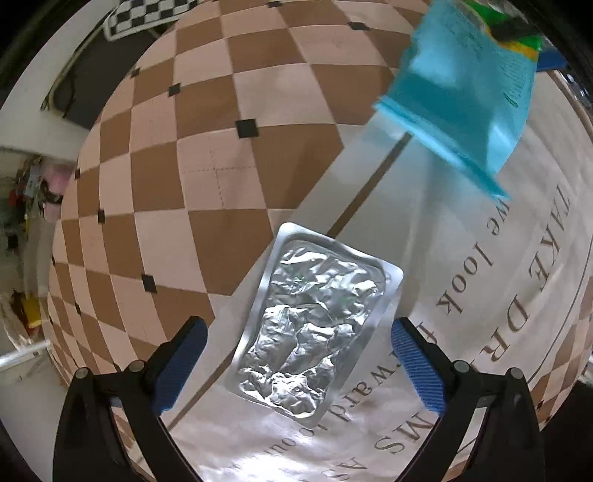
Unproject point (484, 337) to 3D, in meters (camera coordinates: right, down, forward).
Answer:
(0.117, 0.054, 0.101)

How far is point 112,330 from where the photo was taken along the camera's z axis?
188 mm

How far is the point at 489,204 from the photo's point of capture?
0.319ft

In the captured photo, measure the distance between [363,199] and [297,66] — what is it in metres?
0.108

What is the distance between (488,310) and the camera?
0.100m

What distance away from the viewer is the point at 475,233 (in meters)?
0.101

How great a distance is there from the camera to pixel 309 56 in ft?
0.373

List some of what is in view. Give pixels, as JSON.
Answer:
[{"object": "printed rug", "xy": [463, 297]}, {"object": "crumpled foil blister pack", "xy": [310, 328]}]

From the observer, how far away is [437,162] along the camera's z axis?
10.3cm

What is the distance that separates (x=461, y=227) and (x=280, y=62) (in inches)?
6.35

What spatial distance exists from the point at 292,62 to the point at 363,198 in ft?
0.367

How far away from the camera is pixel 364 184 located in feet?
0.372

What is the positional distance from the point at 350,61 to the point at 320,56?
20 millimetres

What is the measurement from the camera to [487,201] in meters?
0.097

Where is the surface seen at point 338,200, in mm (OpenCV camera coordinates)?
(21, -27, 116)
